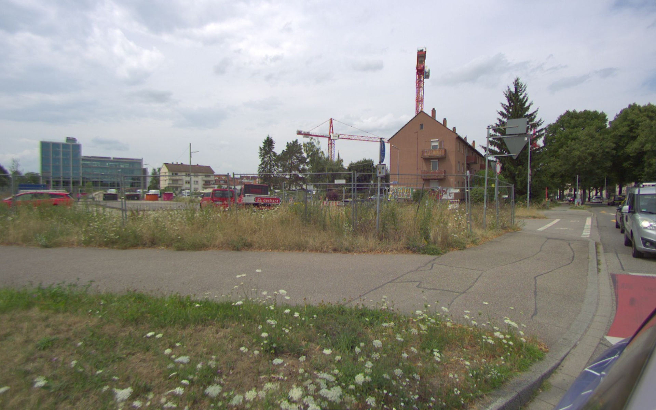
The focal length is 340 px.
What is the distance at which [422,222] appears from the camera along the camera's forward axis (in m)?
8.67

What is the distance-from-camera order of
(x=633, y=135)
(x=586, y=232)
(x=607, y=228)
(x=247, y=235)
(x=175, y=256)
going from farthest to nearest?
(x=633, y=135)
(x=607, y=228)
(x=586, y=232)
(x=247, y=235)
(x=175, y=256)

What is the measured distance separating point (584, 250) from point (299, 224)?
7.52 metres

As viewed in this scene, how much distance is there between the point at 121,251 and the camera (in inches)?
321

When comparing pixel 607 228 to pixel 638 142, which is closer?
pixel 607 228

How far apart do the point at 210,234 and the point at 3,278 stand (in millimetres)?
4087

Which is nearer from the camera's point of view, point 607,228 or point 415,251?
point 415,251

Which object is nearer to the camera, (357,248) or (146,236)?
(357,248)

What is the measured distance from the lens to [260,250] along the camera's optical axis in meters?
8.26

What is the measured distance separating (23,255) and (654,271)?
13.5 m

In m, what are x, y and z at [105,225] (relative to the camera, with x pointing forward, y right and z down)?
(9.64, -6.19, 0.66)

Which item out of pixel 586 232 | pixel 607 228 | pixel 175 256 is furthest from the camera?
pixel 607 228

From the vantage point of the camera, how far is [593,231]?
48.5ft

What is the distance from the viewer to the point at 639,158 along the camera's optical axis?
58.1 meters

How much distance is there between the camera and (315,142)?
70.9 meters

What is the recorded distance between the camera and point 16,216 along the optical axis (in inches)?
379

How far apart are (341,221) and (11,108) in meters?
9.11

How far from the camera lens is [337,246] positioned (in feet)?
27.5

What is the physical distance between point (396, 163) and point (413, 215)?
4151 cm

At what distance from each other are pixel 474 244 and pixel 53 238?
11.5 meters

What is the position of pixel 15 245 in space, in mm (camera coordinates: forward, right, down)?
(8998, -8178, 1139)

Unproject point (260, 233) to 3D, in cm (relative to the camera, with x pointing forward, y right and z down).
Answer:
(884, -165, 82)

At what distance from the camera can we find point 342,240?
8661 mm
